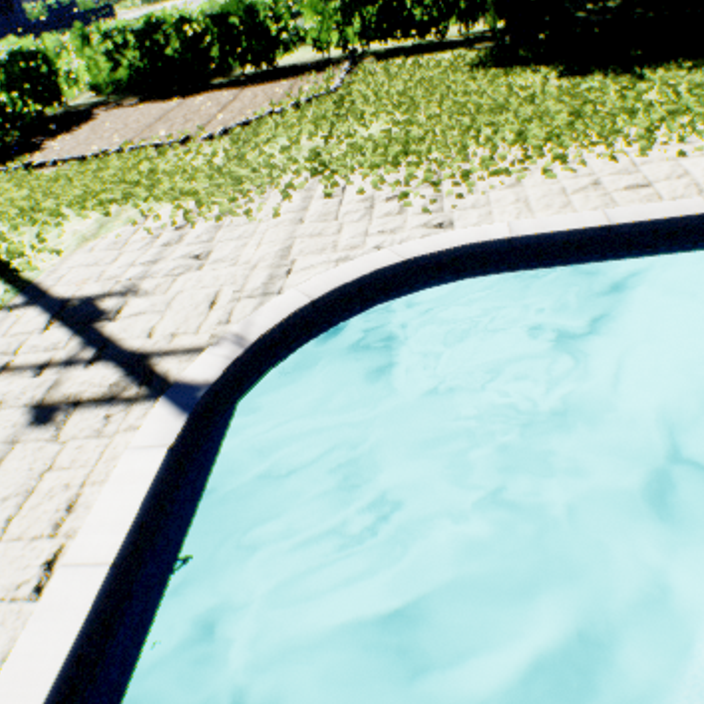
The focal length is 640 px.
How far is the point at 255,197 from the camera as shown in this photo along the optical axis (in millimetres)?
7698

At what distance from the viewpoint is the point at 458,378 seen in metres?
6.47

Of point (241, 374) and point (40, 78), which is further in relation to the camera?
point (40, 78)

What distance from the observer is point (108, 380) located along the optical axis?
4927 millimetres

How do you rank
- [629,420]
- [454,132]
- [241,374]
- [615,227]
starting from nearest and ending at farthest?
[241,374]
[615,227]
[629,420]
[454,132]

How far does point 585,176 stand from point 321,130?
4693mm

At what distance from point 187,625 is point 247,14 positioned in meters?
13.8

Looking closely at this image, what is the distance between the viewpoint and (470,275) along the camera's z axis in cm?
583

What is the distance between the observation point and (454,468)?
713 cm

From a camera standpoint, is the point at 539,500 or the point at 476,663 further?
the point at 539,500

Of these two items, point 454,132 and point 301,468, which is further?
point 454,132

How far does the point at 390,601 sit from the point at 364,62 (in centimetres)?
1166

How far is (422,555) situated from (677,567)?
2.33 m

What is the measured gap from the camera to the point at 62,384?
16.4ft

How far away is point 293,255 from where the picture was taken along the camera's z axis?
6.13 metres

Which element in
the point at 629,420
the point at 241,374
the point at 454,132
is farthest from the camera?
the point at 454,132

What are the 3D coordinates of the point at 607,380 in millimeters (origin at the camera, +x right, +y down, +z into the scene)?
(2546, 257, 6402)

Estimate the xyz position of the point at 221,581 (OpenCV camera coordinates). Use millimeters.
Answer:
(-941, 1629, 4858)

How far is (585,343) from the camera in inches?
243

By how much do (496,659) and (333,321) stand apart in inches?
125

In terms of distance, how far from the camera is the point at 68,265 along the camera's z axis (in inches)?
276

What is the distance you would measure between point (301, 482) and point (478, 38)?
39.0 feet

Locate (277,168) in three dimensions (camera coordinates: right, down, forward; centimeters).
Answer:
(-101, -251, 838)
